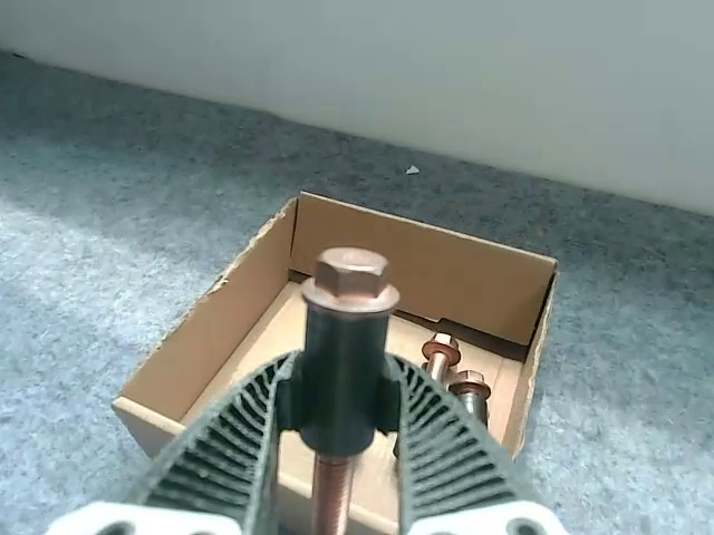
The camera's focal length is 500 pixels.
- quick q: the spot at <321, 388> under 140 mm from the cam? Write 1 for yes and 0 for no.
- 1
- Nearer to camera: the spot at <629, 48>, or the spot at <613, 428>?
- the spot at <613, 428>
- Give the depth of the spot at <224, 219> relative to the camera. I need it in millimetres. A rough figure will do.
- 364 mm
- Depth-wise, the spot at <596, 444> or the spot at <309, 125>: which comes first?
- the spot at <596, 444>
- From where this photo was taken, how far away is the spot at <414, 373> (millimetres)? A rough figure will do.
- 114 mm
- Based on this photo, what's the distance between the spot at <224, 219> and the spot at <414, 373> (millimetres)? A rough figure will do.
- 282 mm
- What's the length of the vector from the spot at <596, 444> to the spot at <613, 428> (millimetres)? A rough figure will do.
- 13 mm
